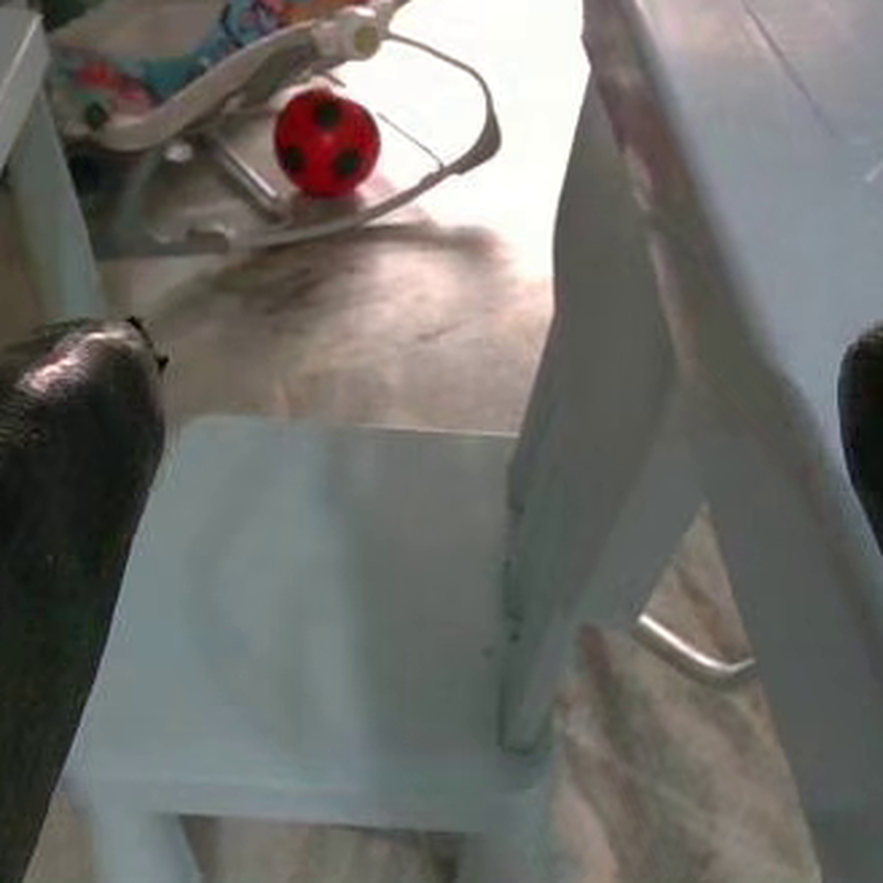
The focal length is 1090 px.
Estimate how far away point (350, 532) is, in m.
0.731
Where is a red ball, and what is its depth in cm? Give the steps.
Pixel: (328, 143)
Edges: (280, 110), (368, 176)
Size in pixels = √((368 - 280)² + (176 - 110)²) = 110 px
True size ≈ 14.8 cm
Distance from the camera = focal length · true size / size in pixels = 1090 · 14.8 / 110 = 146.7 cm
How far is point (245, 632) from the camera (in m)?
0.665
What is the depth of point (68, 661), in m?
0.081
